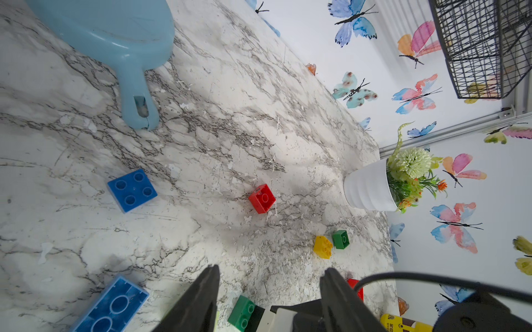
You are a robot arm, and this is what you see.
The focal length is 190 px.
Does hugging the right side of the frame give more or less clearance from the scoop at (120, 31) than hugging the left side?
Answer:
more
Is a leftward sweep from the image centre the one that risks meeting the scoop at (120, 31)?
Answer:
yes
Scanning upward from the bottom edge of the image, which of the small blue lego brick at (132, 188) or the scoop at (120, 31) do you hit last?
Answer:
the scoop
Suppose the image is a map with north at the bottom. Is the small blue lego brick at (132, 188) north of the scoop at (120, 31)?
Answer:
yes
